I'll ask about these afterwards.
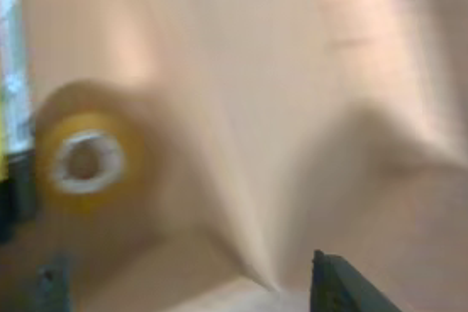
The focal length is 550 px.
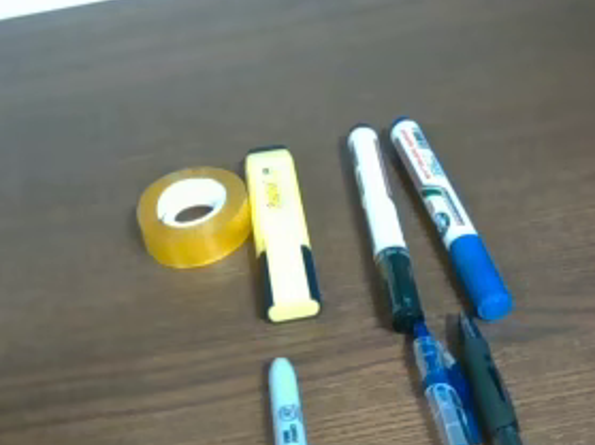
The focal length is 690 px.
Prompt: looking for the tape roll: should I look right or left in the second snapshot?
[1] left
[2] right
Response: [1] left

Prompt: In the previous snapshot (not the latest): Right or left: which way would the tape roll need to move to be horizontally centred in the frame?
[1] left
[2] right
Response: [2] right

